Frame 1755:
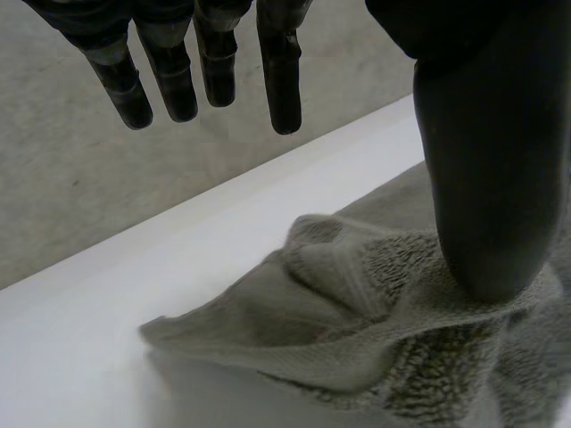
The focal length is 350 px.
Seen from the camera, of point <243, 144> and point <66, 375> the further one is point <243, 144>.
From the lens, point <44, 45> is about 19.3 inches away.
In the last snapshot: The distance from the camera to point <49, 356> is 13.2 inches.
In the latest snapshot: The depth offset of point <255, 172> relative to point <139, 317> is 12.2 inches.
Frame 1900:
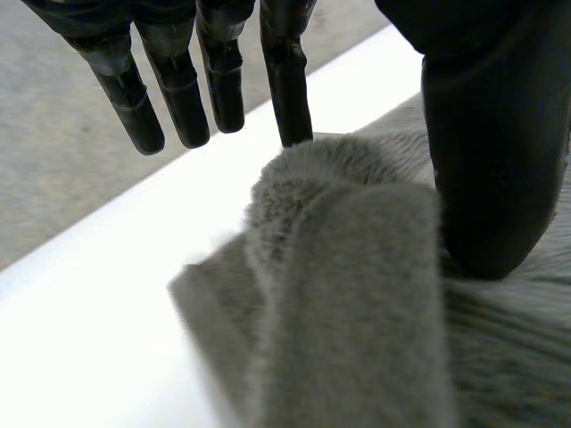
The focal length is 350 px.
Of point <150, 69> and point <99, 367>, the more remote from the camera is point <150, 69>.
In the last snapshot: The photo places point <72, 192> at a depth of 19.4 inches.
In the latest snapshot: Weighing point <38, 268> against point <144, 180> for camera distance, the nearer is point <38, 268>.
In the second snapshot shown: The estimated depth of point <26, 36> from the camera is 16.9 inches.
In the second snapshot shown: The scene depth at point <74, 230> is 18.8 inches.
